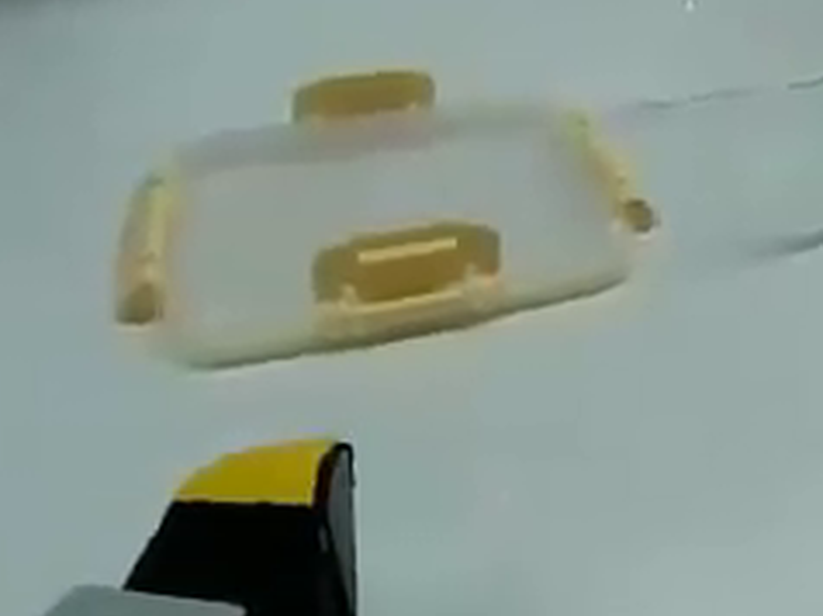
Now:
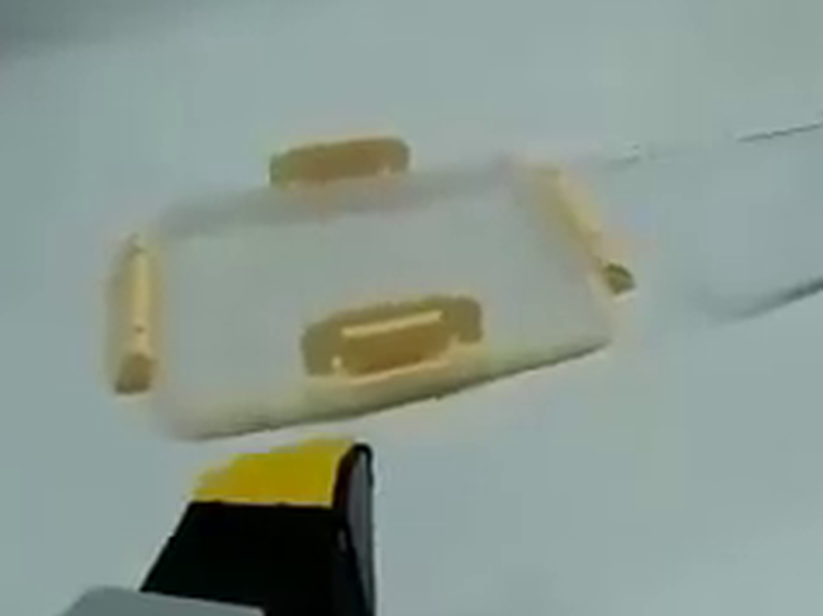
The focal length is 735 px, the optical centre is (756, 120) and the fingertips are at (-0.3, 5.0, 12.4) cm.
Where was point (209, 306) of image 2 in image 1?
[223, 235]
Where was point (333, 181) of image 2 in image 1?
[357, 116]
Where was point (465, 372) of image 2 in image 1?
[480, 304]
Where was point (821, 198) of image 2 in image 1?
out of view
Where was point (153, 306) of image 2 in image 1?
[167, 235]
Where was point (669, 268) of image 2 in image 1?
[693, 210]
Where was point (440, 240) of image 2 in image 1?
[462, 174]
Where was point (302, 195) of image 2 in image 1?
[324, 130]
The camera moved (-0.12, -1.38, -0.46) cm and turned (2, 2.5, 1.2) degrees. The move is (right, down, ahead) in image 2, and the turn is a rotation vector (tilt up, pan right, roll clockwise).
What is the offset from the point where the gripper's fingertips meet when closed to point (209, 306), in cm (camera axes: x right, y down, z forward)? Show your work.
In image 1: (223, 235)
Lens distortion: too large to triangulate
Depth ≈ 20.8 cm
Right of the camera ≈ -20.1 cm
Down from the camera ≈ 6.8 cm
Offset = (right, down, depth) − fingertips = (-20.1, 6.8, 20.8) − (-0.3, 5.0, 12.4) = (-19.8, 1.8, 8.4) cm
Between the fingers? no
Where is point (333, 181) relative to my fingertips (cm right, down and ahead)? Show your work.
In image 1: (357, 116)
Lens distortion: too large to triangulate
Depth ≈ 26.2 cm
Right of the camera ≈ -17.1 cm
Down from the camera ≈ 2.5 cm
Offset = (right, down, depth) − fingertips = (-17.1, 2.5, 26.2) − (-0.3, 5.0, 12.4) = (-16.8, -2.5, 13.8) cm
Between the fingers? no
